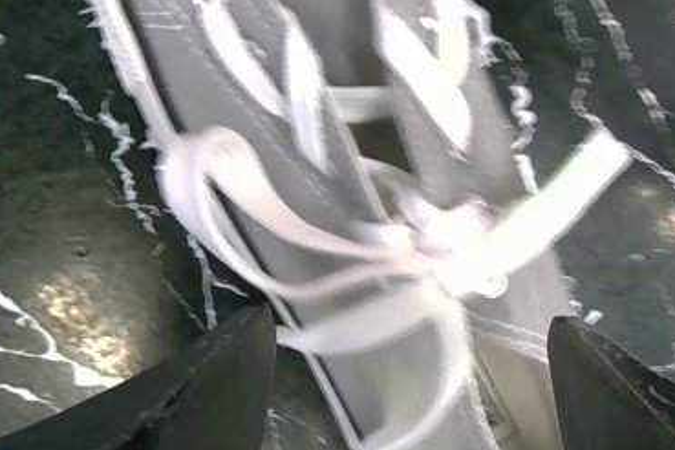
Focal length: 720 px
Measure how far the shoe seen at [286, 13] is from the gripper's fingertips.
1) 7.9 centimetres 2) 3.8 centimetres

1

